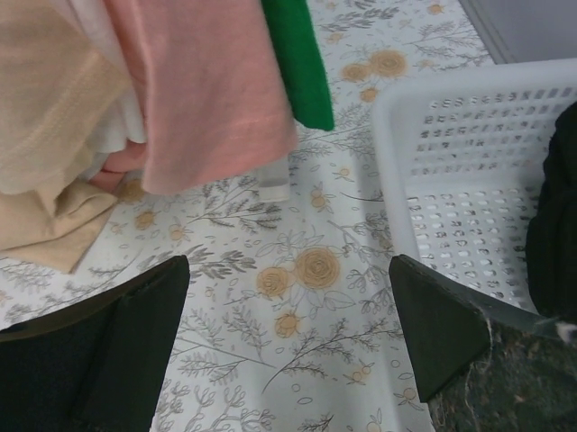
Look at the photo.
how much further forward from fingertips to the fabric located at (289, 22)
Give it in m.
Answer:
That'd be 0.078 m.
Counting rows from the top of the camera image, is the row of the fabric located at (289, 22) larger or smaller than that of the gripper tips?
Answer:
The row number is smaller for the fabric located at (289, 22).
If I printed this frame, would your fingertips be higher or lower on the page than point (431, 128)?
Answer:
The fingertips are lower in the frame.
